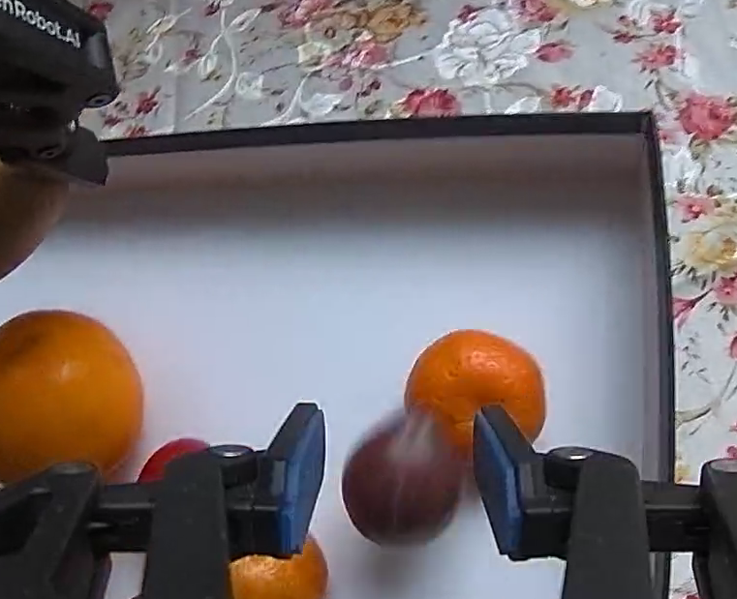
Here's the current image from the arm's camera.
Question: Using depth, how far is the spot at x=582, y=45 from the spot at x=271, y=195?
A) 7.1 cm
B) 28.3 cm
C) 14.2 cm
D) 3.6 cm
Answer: C

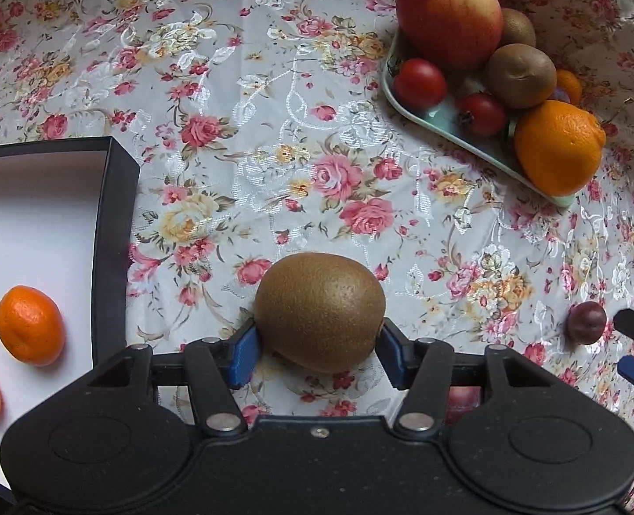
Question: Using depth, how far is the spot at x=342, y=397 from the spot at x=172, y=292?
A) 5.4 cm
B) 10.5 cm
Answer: B

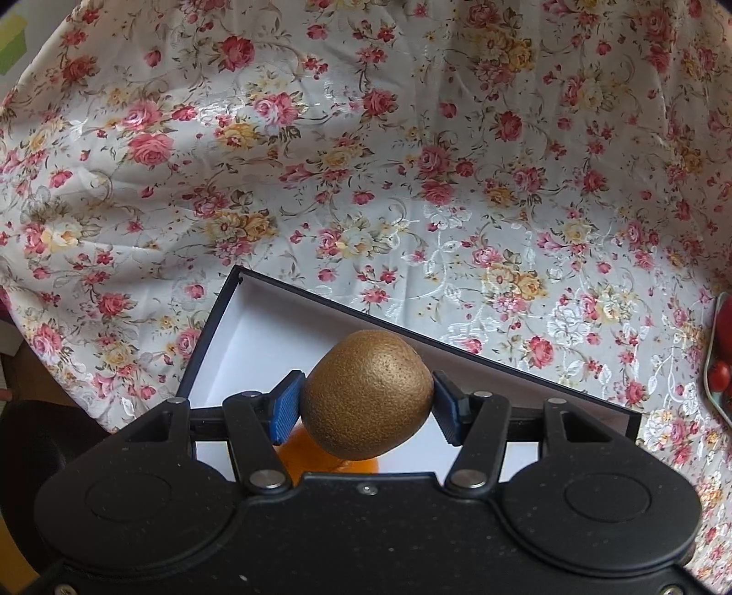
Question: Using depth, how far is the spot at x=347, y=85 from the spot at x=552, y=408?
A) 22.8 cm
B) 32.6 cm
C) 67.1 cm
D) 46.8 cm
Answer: A

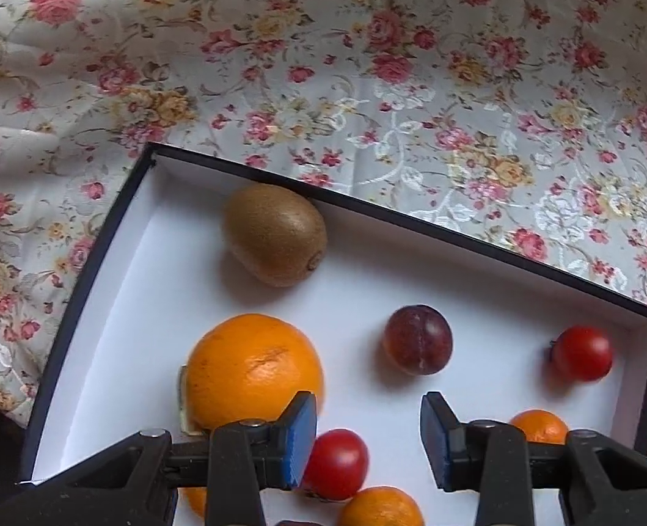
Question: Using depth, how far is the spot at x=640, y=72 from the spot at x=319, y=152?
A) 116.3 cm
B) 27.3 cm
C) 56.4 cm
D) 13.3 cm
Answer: B

